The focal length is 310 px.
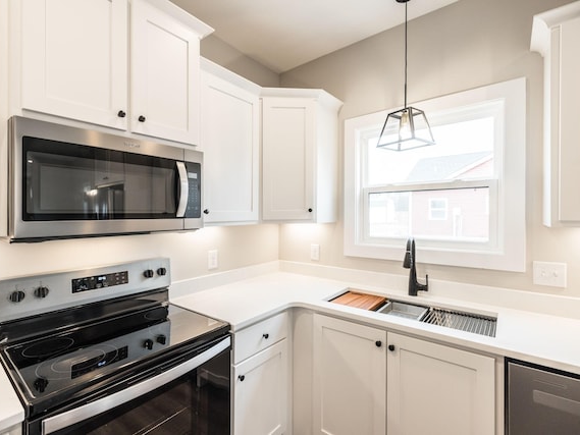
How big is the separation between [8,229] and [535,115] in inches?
93.1

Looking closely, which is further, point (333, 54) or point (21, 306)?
point (333, 54)

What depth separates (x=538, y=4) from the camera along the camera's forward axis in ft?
5.38

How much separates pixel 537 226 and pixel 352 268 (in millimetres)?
1093

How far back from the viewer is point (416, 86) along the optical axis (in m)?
2.02

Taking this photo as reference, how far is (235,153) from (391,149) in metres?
0.95

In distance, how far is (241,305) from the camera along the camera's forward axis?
174 cm

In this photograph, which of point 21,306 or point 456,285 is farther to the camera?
point 456,285

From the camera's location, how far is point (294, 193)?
2.12 meters

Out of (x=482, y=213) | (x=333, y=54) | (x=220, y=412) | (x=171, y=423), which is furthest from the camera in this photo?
(x=333, y=54)

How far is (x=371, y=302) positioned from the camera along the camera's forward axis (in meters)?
1.96

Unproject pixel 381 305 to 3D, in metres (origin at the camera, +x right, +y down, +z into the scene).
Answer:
(0.57, 0.55, 1.95)

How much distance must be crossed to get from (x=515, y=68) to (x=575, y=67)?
0.43m

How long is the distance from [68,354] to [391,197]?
2.00 metres

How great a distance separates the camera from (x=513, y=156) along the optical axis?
5.60 feet

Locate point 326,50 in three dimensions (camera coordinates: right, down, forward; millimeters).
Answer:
(275, -1265, 2356)

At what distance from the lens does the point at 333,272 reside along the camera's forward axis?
236 cm

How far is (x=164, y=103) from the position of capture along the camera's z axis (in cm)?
143

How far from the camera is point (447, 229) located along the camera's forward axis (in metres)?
1.99

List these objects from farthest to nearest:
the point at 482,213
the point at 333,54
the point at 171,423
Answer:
the point at 333,54
the point at 482,213
the point at 171,423

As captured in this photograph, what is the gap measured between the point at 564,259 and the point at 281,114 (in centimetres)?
176

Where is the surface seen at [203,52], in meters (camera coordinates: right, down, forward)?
(-0.58, -1.11, 2.05)

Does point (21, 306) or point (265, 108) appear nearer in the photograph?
point (21, 306)
